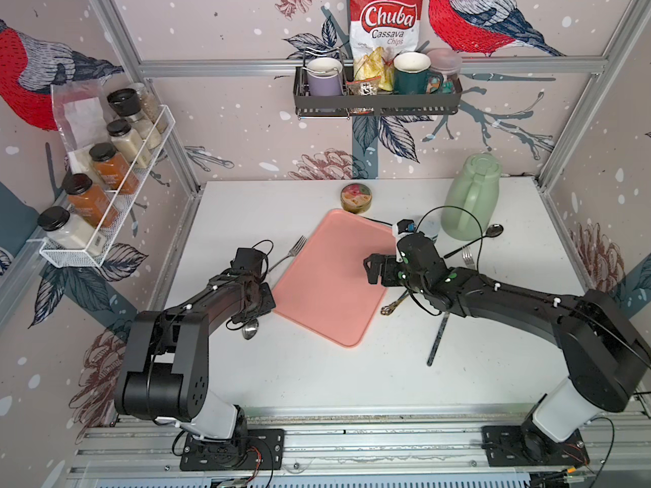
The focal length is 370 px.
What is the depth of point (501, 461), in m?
0.73
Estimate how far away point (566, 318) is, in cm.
47.9
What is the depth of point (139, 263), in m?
0.98
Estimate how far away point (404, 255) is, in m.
0.70
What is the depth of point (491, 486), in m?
0.70
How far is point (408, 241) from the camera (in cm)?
74.1
